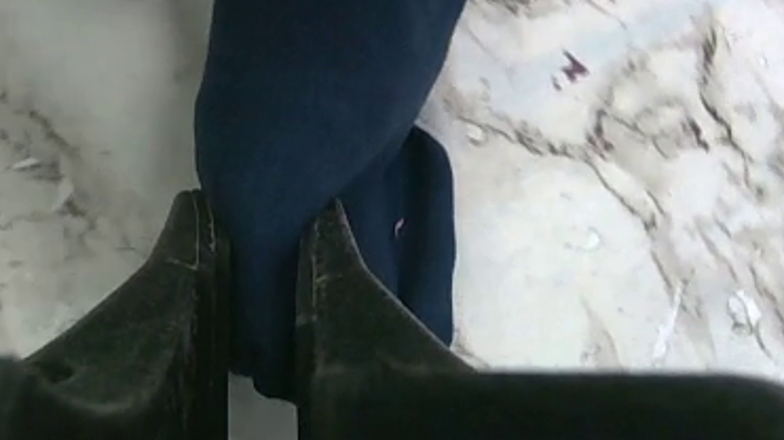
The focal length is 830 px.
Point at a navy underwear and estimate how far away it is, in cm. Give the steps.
Location: (320, 51)
Edges: (195, 111), (412, 120)
Apparent size = sqrt((412 - 195)**2 + (120 - 111)**2) = 217 px
True size ~ 3.7 cm
Depth = focal length * true size / apparent size = 830 * 3.7 / 217 = 14.2 cm
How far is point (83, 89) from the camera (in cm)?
17.3
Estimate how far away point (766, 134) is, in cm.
18.5
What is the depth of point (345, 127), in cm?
13.2
